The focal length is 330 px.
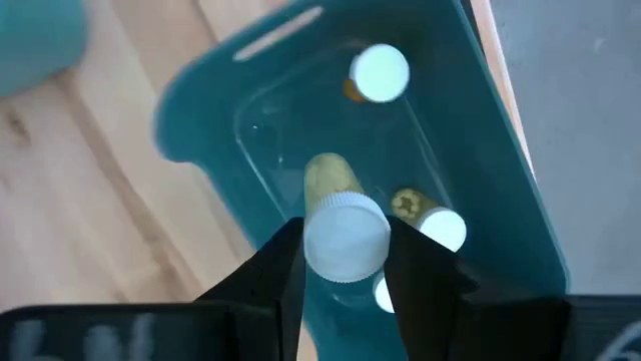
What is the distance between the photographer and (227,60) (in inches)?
5.85

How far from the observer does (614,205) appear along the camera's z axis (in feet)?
3.50

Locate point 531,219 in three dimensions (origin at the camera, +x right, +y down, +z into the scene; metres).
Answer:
(0.109, 0.021, 0.165)

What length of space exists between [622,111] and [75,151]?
137.1 centimetres

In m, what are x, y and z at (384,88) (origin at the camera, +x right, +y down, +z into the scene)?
(0.032, -0.044, 0.161)

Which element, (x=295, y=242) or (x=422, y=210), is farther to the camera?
(x=422, y=210)

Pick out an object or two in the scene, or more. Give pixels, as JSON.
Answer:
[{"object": "orange tint", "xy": [354, 91]}]

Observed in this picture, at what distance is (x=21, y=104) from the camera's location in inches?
8.34

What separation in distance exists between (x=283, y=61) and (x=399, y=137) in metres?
0.09

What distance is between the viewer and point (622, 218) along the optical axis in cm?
107.9

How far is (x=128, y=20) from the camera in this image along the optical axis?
20.4cm

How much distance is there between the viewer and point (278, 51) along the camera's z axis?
16.7 centimetres

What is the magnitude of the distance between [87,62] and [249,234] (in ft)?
0.51

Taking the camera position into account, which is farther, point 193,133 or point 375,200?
point 375,200

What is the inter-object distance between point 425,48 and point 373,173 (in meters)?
0.09

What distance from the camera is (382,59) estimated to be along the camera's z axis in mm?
158

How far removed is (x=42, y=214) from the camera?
0.23 m

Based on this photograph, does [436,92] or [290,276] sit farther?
[436,92]
